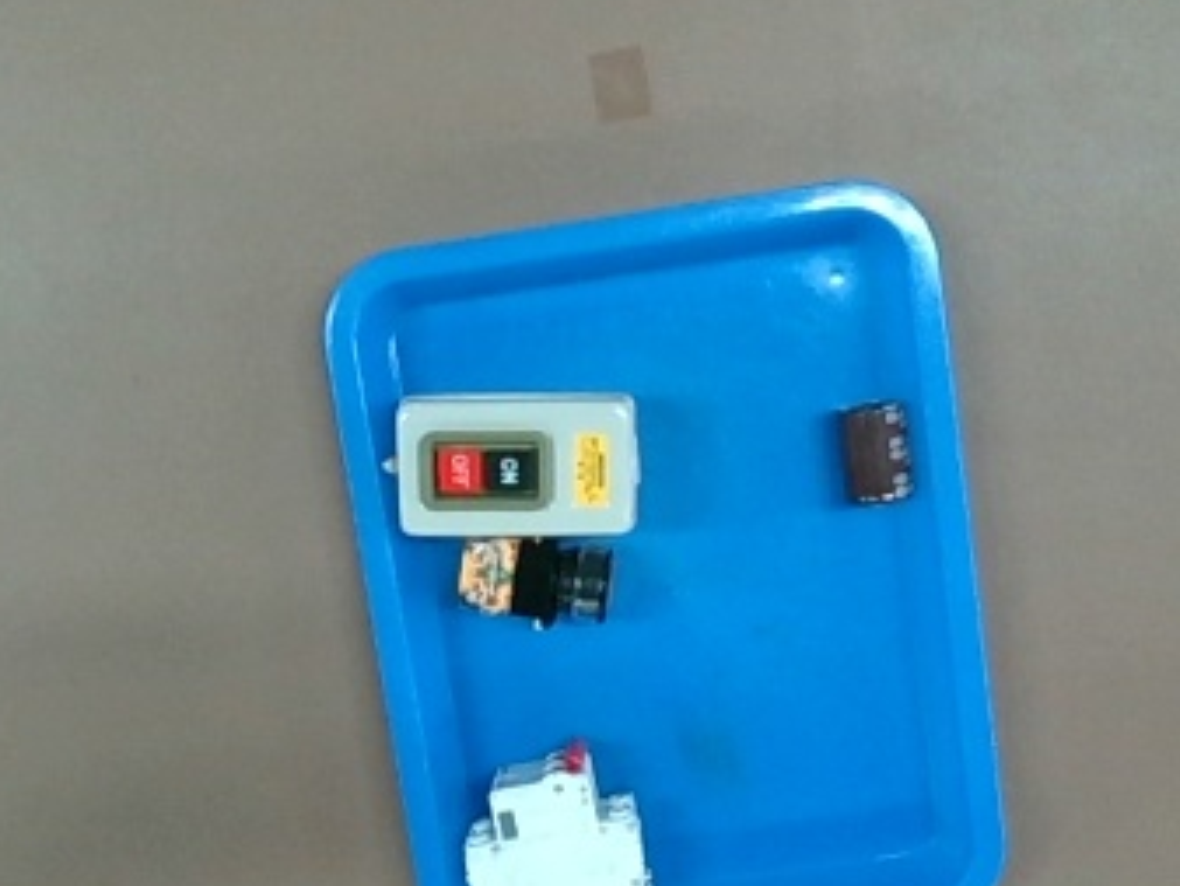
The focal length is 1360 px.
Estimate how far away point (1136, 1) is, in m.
0.582
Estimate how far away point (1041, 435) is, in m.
0.610
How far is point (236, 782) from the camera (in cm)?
64.1
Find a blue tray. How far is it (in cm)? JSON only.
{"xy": [782, 688], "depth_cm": 62.8}
